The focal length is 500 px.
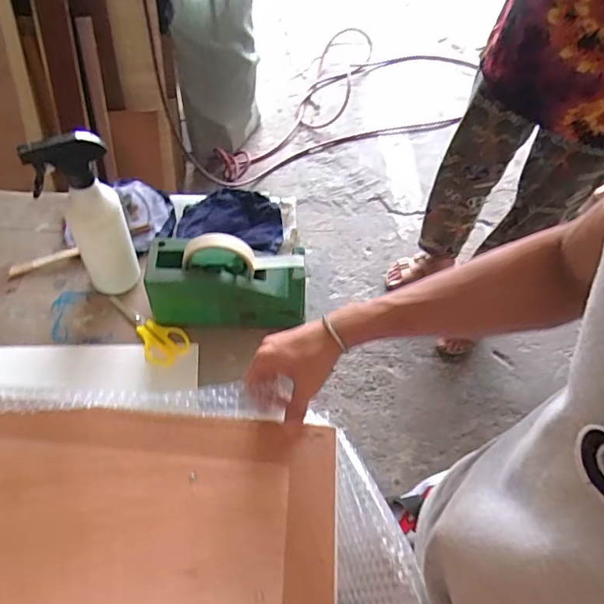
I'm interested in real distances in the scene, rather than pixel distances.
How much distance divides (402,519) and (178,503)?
25.8cm

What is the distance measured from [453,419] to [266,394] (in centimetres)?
111.3

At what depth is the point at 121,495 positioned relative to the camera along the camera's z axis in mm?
497

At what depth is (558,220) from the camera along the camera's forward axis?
48.73 inches

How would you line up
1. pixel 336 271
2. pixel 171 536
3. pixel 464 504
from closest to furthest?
pixel 464 504 → pixel 171 536 → pixel 336 271

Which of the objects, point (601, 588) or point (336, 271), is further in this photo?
point (336, 271)

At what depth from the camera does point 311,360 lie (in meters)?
0.493

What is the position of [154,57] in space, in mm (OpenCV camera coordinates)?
(-473, -773, 1590)

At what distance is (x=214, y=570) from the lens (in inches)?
18.43

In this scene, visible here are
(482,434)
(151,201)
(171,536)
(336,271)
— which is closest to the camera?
(171,536)

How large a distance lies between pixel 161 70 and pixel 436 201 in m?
0.980

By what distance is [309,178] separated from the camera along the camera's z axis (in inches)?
81.26

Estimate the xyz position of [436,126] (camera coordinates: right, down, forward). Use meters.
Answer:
(0.547, -0.730, 2.231)

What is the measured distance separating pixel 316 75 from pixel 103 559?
2532 millimetres

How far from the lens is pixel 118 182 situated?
81.8 cm

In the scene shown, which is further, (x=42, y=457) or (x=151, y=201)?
(x=151, y=201)

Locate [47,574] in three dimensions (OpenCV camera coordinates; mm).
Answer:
(-245, 263, 445)

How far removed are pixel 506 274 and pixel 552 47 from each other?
2.206 ft

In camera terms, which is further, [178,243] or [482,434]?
[482,434]

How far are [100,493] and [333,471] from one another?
248 millimetres

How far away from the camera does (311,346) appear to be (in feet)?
1.618

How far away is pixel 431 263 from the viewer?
1722 mm

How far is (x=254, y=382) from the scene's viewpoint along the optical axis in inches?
20.73
